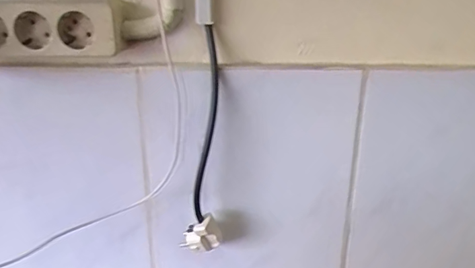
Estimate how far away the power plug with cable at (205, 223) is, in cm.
50.4
